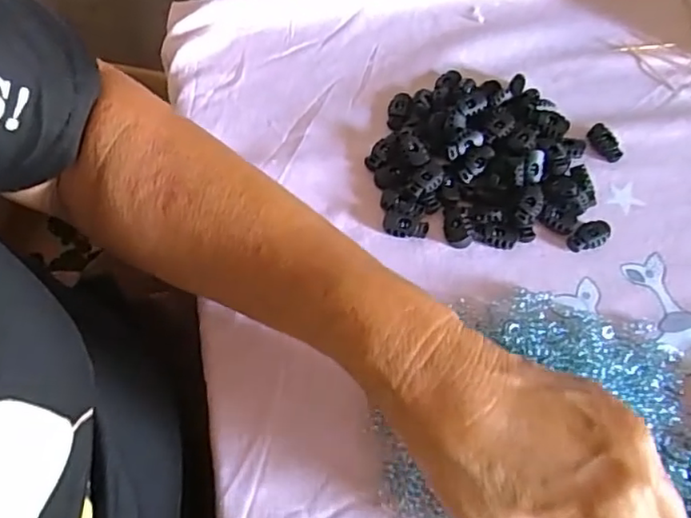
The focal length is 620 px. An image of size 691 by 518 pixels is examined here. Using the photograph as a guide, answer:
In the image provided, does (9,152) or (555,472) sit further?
(9,152)

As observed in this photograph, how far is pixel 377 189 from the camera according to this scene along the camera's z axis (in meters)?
0.405

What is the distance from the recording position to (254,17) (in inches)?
18.49

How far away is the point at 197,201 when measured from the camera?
273mm

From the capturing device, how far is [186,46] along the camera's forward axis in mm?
454

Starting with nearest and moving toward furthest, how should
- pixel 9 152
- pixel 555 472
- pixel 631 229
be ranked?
pixel 555 472 → pixel 9 152 → pixel 631 229

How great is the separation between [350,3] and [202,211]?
0.916 feet

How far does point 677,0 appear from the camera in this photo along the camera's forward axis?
517mm

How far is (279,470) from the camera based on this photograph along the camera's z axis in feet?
1.034

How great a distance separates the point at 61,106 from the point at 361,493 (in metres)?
0.228

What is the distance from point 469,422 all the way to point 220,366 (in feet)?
0.536

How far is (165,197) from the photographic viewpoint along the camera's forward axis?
274 millimetres

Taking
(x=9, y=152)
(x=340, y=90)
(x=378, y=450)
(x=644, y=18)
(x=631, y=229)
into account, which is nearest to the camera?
(x=9, y=152)

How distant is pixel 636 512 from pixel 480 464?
56mm

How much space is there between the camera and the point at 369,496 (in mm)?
309

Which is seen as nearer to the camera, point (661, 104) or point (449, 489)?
point (449, 489)

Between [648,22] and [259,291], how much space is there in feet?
1.406

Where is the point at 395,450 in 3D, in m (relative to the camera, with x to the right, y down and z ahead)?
(0.026, 0.098, 0.317)

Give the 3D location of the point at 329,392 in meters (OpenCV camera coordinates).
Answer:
(-0.008, 0.072, 0.333)

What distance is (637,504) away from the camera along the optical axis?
21.7 cm

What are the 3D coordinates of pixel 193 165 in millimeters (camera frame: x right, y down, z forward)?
(-69, -43, 281)

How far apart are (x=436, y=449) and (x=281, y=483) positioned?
11.4 cm

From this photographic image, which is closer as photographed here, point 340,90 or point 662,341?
point 662,341
